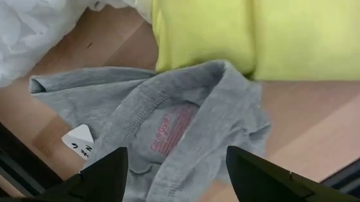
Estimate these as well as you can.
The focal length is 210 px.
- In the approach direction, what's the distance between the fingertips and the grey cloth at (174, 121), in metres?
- 0.04 m.
